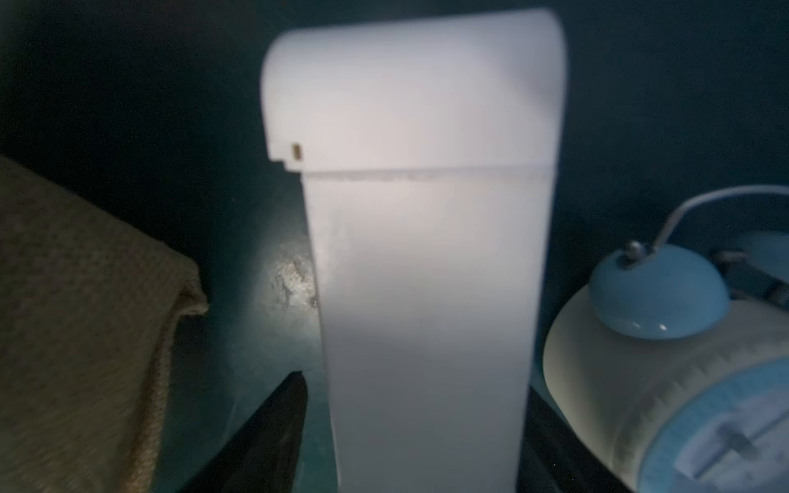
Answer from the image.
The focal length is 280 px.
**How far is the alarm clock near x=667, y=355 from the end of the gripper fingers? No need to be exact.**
0.09 m

